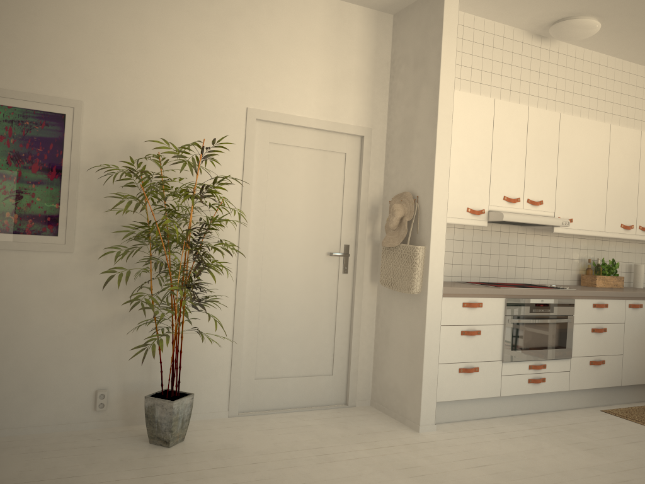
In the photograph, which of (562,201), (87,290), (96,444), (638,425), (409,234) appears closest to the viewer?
(96,444)

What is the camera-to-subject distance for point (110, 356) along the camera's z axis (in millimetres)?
3328

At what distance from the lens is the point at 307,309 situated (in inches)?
155

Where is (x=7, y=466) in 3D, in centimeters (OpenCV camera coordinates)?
(-152, 111, 271)

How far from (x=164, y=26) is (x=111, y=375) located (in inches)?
84.2

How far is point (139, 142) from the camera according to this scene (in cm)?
338

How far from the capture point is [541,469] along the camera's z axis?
3074 mm

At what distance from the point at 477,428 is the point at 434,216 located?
57.1 inches

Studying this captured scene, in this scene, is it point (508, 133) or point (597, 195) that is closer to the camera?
point (508, 133)

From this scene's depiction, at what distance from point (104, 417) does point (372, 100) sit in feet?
9.08

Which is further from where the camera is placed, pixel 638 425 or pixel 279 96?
pixel 638 425

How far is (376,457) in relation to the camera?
122 inches

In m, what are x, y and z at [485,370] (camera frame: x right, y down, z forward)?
(1.13, 0.92, 3.88)

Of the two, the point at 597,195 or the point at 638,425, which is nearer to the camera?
the point at 638,425

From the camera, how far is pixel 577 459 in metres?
3.26

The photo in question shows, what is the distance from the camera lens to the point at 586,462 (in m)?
3.22

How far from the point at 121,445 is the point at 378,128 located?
2678 millimetres

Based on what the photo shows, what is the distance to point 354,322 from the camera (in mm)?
4042

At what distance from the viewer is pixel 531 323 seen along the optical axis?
4.04 metres

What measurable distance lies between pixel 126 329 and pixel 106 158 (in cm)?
103

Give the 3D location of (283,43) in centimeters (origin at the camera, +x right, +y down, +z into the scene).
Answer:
(-27, -132, 378)

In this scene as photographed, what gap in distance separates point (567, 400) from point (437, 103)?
2.52 meters

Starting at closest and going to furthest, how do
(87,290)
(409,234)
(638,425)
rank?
(87,290) → (409,234) → (638,425)
